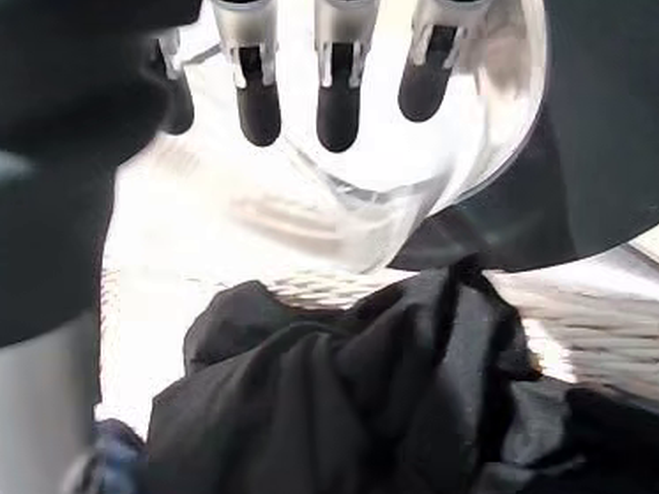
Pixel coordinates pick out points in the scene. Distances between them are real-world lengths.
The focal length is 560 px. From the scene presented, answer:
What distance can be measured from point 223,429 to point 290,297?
93 millimetres

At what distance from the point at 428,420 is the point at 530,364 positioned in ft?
0.150

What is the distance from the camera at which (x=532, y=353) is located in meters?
0.212

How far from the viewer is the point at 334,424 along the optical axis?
0.619 ft

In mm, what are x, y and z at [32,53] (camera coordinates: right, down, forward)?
(-26, -17, 47)

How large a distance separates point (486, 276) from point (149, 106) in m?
0.178

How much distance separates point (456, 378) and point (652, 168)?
0.154 metres

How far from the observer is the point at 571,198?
1.021 feet

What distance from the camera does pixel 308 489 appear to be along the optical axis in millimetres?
177

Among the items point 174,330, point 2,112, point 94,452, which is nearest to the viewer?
point 2,112

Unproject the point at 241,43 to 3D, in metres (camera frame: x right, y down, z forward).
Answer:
(-0.023, -0.052, 0.141)

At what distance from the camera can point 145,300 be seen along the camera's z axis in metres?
0.359

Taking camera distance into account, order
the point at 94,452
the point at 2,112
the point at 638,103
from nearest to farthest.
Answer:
the point at 2,112 → the point at 94,452 → the point at 638,103

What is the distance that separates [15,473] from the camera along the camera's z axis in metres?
0.071

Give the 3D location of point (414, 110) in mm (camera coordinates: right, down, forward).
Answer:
(23, -38, 162)

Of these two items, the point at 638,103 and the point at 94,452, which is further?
the point at 638,103

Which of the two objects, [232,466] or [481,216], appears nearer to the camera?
[232,466]

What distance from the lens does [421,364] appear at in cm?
19.8

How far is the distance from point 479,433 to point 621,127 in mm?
156

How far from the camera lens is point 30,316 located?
0.061 m

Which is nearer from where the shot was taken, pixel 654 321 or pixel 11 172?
pixel 11 172

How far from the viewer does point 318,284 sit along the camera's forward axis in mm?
278

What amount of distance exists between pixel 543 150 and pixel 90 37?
10.77 inches
